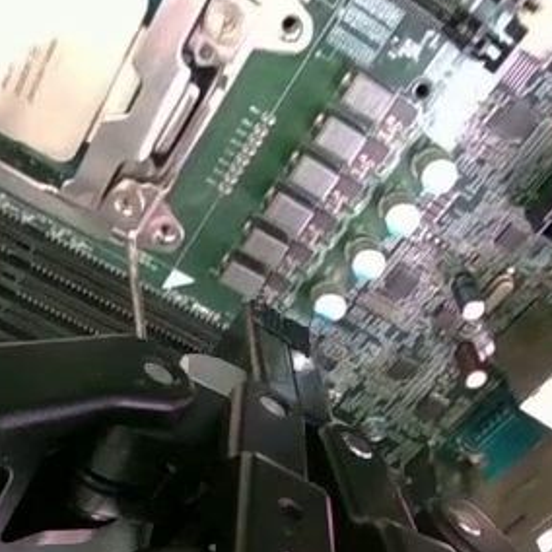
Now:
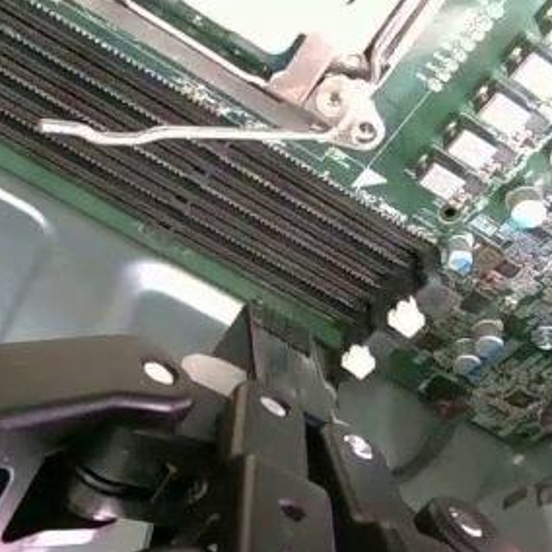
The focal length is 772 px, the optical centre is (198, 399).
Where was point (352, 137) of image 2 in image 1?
[154, 238]
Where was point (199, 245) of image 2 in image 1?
hidden
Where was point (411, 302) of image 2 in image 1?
hidden
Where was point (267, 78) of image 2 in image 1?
[58, 185]
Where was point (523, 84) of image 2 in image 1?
[303, 185]
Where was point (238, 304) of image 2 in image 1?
hidden
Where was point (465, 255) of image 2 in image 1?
hidden
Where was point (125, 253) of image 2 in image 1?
out of view
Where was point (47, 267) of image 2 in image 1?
out of view
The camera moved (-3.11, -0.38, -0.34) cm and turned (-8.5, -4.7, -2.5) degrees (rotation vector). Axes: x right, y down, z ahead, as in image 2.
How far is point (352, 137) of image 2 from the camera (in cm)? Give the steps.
In image 1: (154, 238)
Lens distortion: small
With the camera's turn undone = (154, 238) rotated by (8.5, 4.7, 2.5) degrees = (227, 113)
Parallax in x = 227 - 352 = -125 px
Pixels from centre = 227 - 198 = 29 px
Depth = (focal length * move right - pixels from centre * move ahead) / parallax = (772 * (-3.11) - 29 * (-0.34)) / (-125) = (-2400.92 - (-9.86)) / (-125) = -2391.06 / (-125) = 19.1 cm
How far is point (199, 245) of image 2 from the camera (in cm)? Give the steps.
In image 1: hidden, so can't triangulate
Estimated depth: about 21.9 cm
